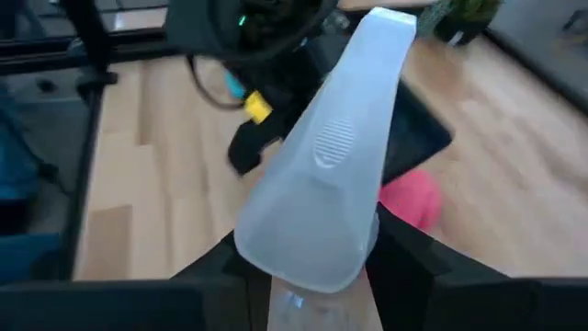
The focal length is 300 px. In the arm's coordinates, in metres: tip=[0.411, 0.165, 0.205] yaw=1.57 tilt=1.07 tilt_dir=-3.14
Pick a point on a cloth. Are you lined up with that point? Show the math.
Cloth: pixel (411, 200)
Spot straight below the gripper: (321, 217)
Error right in the picture ≈ 0.124 m
Error up in the picture ≈ 0.134 m
Picture right, in the arm's axes = (cos(yaw), sin(yaw)) = (cos(1.57), sin(1.57)) = (0.001, 1.000)
Picture up, in the arm's axes = (-sin(yaw), cos(yaw)) = (-1.000, 0.001)
Move = error right · picture right + error up · picture up = 0.124 · (0.001, 1.000) + 0.134 · (-1.000, 0.001) = (-0.134, 0.124) m
New position = tip + move = (0.411, 0.165) + (-0.134, 0.124) = (0.277, 0.289) m
Distance to move = √((-0.134)² + 0.124²) = 0.183 m
Lined up (within 0.02 m)? 0.183 ≥ 0.02, so no
